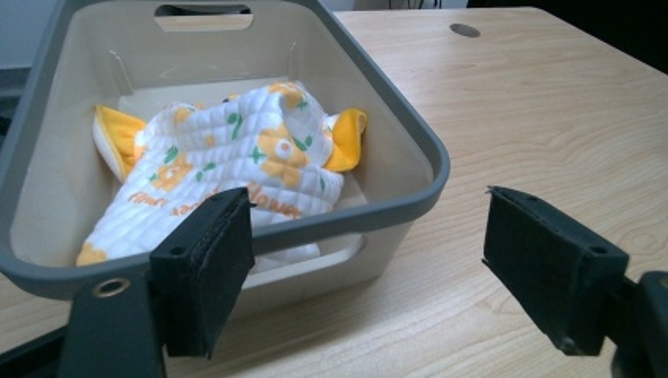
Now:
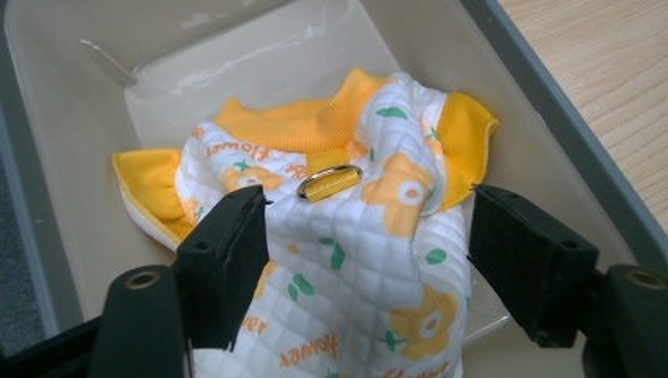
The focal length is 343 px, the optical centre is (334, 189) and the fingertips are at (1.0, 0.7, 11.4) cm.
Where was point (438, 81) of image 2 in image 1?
[338, 110]
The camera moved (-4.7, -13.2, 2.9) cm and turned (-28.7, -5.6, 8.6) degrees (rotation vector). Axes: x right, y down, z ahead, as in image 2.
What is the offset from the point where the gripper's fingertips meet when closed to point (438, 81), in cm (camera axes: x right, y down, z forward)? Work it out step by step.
Same point in image 1: (338, 110)
Lens distortion: small
With the camera's turn undone = (338, 110) rotated by (28.7, 5.6, -8.6) degrees = (347, -119)
Disparity in y = -119 - 81 = -200 px
Pixels from centre = -119 - 189 = -308 px
Depth = (focal length · move down - pixels from centre · move ahead) / disparity = (343 · (-13.2) - (-308) · 2.9) / (-200) = (-4527.6 - (-893.2)) / (-200) = -3634.4 / (-200) = 18.2 cm
Right of the camera = (x - centre x) · depth / focal length = (438 - 334) · 18.2 / 343 = 5.5 cm
Down from the camera = (y - centre y) · depth / focal length = (81 - 189) · 18.2 / 343 = -5.7 cm
From the fingertips = (right, down, depth) - fingertips = (5.5, -5.7, 18.2) - (1.0, 0.7, 11.4) = (4.5, -6.4, 6.8) cm
Is that point where the fingertips would close? no
